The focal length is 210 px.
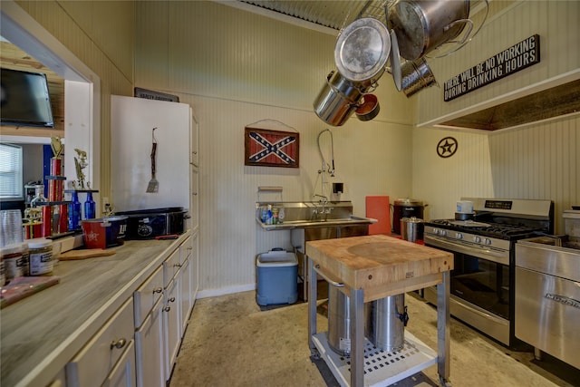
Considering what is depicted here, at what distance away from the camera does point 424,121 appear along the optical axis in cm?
220

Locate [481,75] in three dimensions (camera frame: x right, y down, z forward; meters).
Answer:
(1.51, -0.93, 1.65)

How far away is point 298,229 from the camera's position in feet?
8.57

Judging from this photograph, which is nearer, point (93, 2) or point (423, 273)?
point (423, 273)

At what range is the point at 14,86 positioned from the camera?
1.32 meters

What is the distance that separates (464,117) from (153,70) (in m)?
3.38

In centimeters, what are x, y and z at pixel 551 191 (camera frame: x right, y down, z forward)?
(251, -2, 201)

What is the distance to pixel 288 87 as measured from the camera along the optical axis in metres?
2.93

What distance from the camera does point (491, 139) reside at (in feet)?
8.16

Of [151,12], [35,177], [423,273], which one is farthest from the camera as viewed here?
[151,12]

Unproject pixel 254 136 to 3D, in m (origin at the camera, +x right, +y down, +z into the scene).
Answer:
(-0.47, -0.75, 2.76)

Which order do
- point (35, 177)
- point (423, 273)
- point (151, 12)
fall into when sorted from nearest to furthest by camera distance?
1. point (423, 273)
2. point (35, 177)
3. point (151, 12)

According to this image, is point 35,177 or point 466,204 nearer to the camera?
point 35,177

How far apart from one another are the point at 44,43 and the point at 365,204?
3556 mm

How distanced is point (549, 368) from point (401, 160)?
2805 millimetres

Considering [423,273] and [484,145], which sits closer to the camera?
[423,273]

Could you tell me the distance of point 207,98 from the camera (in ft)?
8.48

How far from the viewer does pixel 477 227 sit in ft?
6.64

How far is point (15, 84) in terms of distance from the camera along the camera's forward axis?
52.1 inches

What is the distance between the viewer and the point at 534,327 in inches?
59.9

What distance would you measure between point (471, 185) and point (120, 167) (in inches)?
155

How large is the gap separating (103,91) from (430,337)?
3.46 meters

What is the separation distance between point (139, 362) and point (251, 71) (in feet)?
9.81
